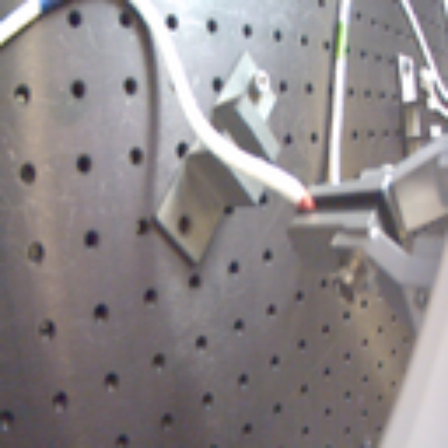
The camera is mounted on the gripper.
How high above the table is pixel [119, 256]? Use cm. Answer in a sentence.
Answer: It's 0.0 centimeters up.
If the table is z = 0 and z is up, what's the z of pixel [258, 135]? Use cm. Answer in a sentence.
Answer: Its height is 2.7 centimeters.
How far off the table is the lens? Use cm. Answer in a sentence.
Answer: The camera is at 14.9 centimeters.
